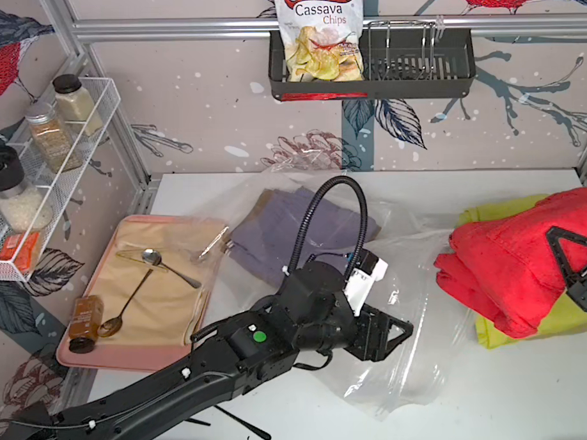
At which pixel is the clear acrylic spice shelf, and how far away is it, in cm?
(0, 240), 71.0 cm
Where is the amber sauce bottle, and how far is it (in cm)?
(87, 319), 91.9 cm
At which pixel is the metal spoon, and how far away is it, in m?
(112, 325), 0.938 m
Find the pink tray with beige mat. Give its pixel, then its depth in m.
(151, 279), 1.027 m
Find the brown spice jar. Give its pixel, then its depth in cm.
(52, 139), 75.4 cm
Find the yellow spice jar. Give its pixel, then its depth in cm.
(73, 103), 81.8 cm
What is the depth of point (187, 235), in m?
1.06
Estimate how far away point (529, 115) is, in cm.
117.2
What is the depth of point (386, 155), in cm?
124.5
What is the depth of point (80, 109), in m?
0.83
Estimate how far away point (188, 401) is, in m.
0.48
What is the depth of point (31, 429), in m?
0.41
